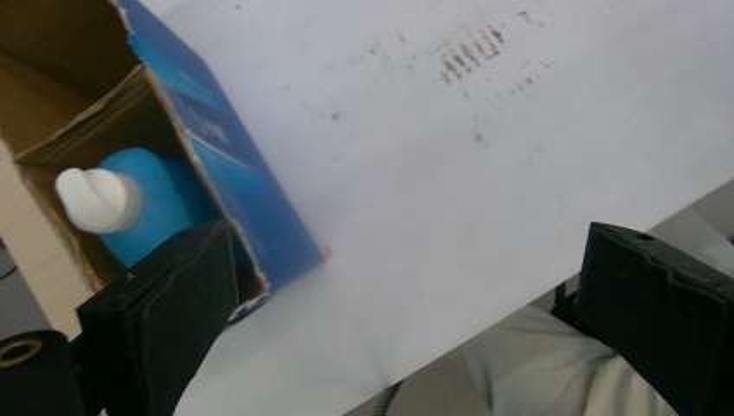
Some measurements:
Which is nearer in depth, the spot at pixel [468, 375] or the spot at pixel [9, 257]?
That's the spot at pixel [468, 375].
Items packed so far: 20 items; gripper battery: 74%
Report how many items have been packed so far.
20 items
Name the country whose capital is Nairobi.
Kenya
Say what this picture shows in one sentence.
A blue bottle with a white top sits in an open cardboard box on a white surface, with dark gripper fingers at the edges of the view.
The spot at pixel [329, 309] and the spot at pixel [232, 144]: which of them is farther from the lens?
The spot at pixel [329, 309] is deeper.
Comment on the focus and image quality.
Slightly blurry and a bit grainy
ok so the spot at pixel [80, 103] and the spot at pixel [2, 302], which one is further away from the camera in this shot
Farther: the spot at pixel [2, 302]
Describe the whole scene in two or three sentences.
An open cardboard box with a blue printed side stands at the left on a white surface marked with dark smudges, and a blue bottle with a white top is inside it. Two black gripper fingers reach in from the lower left and lower right. Beyond the edge of the surface, light-coloured fabric that looks like someone's trousers is visible at the bottom right.
Tell me the distance from the viewpoint to the blue bottle at [137, 203].
20.1cm, roughly.
